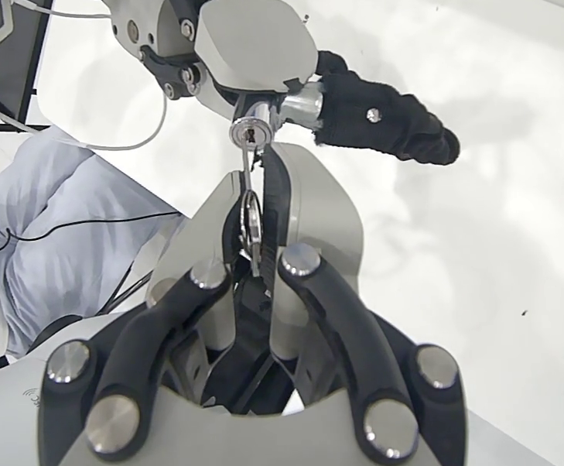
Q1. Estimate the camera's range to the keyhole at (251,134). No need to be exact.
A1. 14 cm

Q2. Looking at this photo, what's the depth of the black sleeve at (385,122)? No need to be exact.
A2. 17 cm

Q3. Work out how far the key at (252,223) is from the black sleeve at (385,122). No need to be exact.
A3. 9 cm

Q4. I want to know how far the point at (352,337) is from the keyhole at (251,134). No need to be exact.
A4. 9 cm

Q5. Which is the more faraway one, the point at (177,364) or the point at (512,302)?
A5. the point at (512,302)

